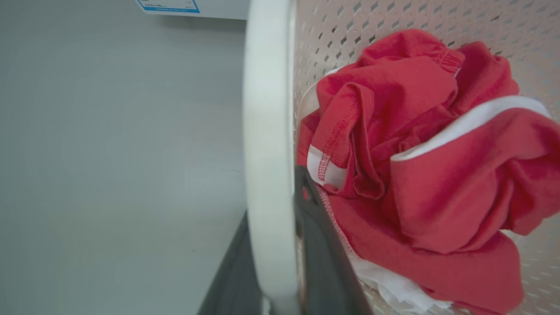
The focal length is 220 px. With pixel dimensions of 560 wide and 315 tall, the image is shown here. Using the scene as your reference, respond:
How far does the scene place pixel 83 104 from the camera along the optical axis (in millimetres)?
232

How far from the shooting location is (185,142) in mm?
238

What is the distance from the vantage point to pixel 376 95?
0.15m

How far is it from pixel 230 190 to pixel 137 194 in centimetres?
9.4

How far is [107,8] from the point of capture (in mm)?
247

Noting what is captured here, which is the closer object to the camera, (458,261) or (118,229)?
(458,261)

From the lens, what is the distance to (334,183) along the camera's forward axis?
15.3cm

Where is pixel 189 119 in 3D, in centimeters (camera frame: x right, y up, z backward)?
(-9.7, 4.0, -24.1)

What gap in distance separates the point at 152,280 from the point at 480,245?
0.27 meters

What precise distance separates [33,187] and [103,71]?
0.14 meters

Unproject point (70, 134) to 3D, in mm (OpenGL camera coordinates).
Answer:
(-216, 24, -226)

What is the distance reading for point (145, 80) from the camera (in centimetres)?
24.1

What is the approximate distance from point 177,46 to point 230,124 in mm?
107

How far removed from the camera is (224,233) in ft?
0.74

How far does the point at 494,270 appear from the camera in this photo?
11.9cm

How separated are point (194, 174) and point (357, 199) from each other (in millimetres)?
166

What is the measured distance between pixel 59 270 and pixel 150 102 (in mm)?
189

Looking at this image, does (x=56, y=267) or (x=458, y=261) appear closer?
(x=458, y=261)

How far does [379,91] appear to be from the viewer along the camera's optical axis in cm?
14.5

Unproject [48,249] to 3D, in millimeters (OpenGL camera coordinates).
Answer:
(-227, -90, -206)
